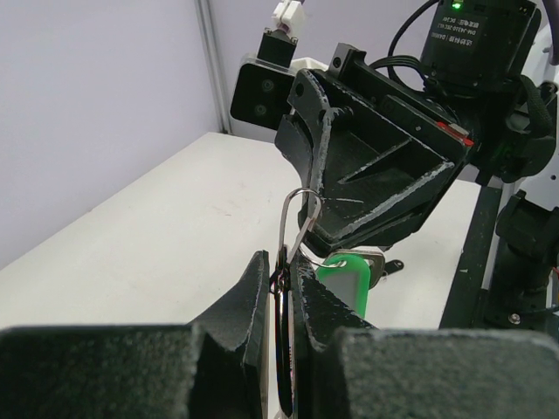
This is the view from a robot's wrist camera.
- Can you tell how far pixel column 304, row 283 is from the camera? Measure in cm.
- around 10.5 cm
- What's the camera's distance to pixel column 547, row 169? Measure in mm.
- around 423 mm
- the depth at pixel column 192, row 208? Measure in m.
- around 0.769 m
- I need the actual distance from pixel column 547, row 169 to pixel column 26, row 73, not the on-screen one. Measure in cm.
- around 77.6 cm
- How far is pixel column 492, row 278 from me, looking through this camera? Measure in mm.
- around 547 mm
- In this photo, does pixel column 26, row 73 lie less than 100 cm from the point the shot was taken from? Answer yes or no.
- yes
